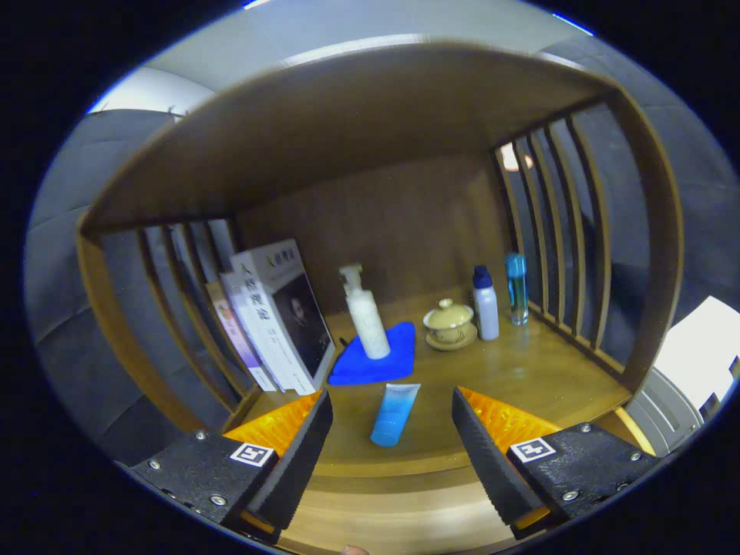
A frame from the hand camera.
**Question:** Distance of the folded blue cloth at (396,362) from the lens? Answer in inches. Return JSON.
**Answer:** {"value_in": 14.2}

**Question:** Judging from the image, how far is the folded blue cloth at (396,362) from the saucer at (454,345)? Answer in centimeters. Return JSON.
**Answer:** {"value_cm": 9.8}

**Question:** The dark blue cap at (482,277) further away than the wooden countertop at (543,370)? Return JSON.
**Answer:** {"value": true}

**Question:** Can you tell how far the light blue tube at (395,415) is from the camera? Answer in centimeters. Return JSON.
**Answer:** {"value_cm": 24.6}

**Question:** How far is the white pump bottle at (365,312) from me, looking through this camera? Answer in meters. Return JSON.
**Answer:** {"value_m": 0.380}

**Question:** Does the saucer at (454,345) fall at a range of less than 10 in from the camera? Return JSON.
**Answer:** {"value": false}

